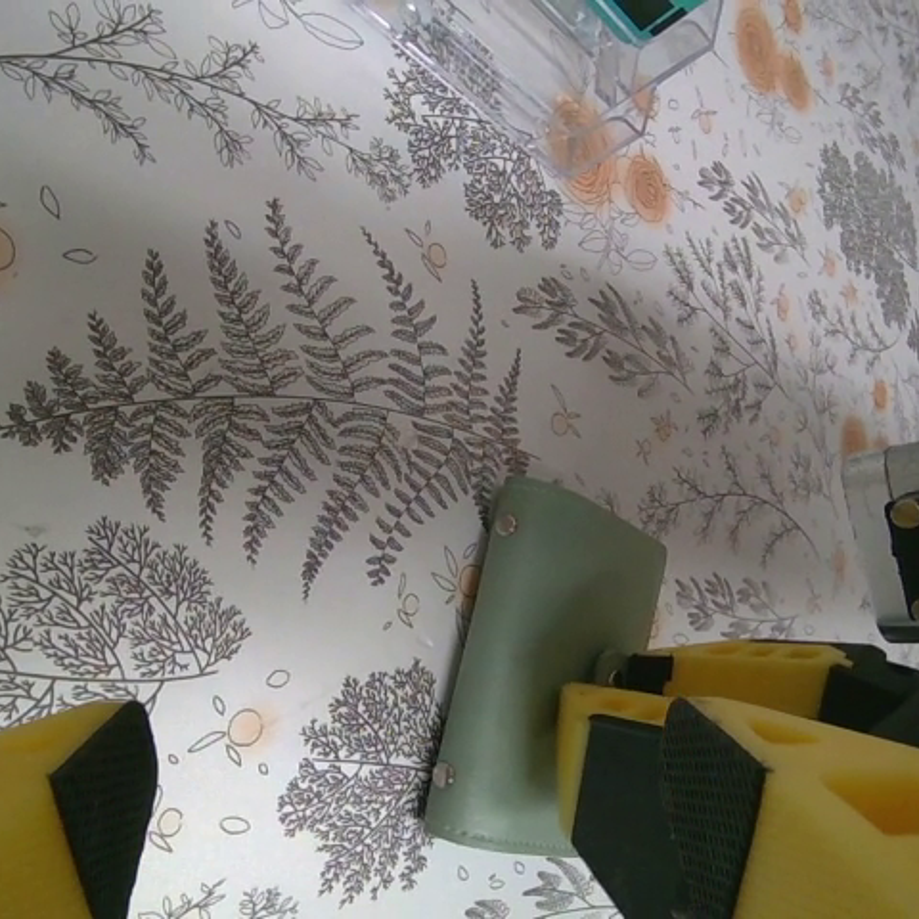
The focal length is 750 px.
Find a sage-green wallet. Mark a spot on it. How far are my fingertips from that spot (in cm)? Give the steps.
Where the fingertips would meet: at (407, 733), depth ~ 9.4 cm
Sage-green wallet: at (571, 579), depth ~ 22.8 cm
Ahead = object depth - fingertip depth = 22.8 - 9.4 = 13.4 cm
Right of the fingertips ~ 5.3 cm
Down from the fingertips ~ 0.2 cm
Total distance = sqrt(ahead**2 + right**2 + down**2) = sqrt(13.4**2 + 5.3**2 + 0.2**2) = 14.4 cm
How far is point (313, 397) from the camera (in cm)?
19.7
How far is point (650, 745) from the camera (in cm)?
16.8
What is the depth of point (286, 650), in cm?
18.8
